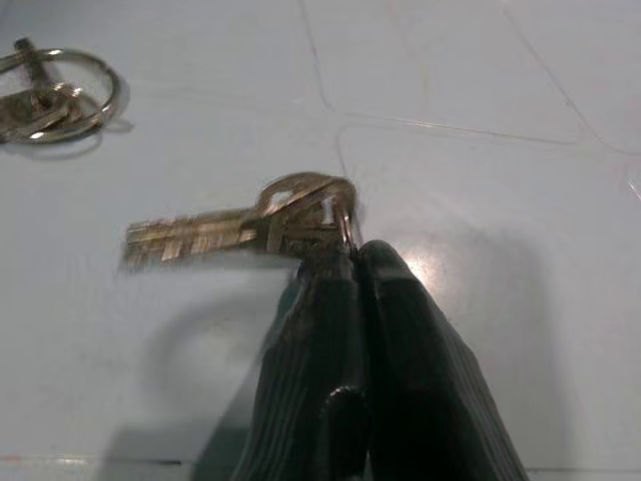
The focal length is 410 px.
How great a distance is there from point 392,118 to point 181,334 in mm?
93

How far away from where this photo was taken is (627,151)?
14.4 cm

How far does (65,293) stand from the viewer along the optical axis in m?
0.092

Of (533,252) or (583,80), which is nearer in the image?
(533,252)

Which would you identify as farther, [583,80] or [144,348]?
[583,80]

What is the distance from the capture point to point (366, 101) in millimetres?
137

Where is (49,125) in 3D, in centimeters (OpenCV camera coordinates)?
(-7.4, -3.0, 11.1)

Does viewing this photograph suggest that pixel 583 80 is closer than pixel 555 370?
No

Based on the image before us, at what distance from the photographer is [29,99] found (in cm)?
11.4

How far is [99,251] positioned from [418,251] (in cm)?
8.0

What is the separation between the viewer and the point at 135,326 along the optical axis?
0.304 feet

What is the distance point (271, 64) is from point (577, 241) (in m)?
0.113

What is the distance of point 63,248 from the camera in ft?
0.318

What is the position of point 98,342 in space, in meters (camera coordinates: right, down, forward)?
(-0.047, 0.023, 0.087)

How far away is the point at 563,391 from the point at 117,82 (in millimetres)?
147

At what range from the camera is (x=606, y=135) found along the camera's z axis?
14.7cm

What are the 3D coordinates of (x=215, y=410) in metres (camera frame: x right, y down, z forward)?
(-0.021, 0.036, 0.083)

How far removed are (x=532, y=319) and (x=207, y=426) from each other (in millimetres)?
81

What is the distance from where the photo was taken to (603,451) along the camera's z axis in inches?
3.39

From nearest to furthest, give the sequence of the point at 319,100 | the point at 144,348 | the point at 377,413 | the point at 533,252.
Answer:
1. the point at 377,413
2. the point at 144,348
3. the point at 533,252
4. the point at 319,100

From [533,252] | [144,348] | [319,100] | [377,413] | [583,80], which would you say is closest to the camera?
[377,413]

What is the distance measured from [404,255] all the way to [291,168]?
4.0 cm

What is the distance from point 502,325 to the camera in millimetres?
100
